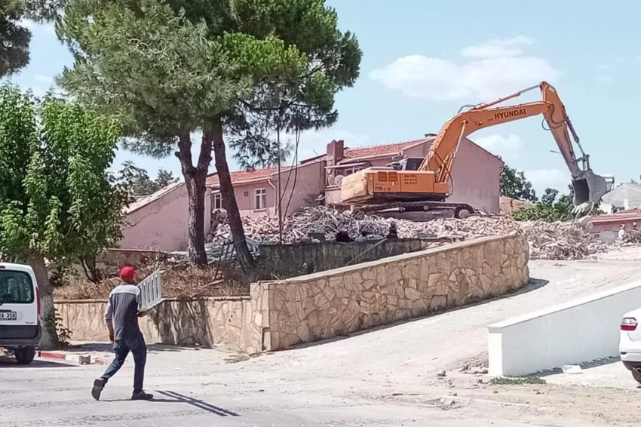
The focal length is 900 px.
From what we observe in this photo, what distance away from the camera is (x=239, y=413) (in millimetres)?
10484

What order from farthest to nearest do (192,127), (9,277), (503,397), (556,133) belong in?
(556,133) > (192,127) > (9,277) > (503,397)

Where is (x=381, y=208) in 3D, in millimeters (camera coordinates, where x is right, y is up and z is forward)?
(2174, 176, 32219)

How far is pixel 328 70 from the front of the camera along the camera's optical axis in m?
25.9

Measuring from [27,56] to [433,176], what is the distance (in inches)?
530

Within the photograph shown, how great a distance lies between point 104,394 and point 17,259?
28.3ft

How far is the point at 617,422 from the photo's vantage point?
10016 millimetres

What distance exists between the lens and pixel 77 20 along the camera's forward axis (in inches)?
953

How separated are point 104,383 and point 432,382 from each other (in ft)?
15.9

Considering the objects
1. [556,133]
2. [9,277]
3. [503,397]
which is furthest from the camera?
[556,133]

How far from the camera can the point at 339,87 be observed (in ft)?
86.5

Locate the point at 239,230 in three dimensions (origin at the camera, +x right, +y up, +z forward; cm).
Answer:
(-236, -49, 2622)

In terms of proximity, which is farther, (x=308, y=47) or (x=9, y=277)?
(x=308, y=47)

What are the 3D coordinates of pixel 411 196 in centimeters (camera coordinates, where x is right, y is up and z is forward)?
(308, 57, 3047)

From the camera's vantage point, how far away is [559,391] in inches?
476

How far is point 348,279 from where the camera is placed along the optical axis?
1838 centimetres

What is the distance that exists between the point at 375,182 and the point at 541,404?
18.6 metres

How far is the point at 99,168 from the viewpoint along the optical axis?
19703mm

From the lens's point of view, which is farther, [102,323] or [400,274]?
[102,323]

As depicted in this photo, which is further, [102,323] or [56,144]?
[102,323]

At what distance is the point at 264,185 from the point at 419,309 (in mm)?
32880

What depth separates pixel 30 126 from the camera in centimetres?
1944

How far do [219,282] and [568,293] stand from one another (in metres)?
9.50
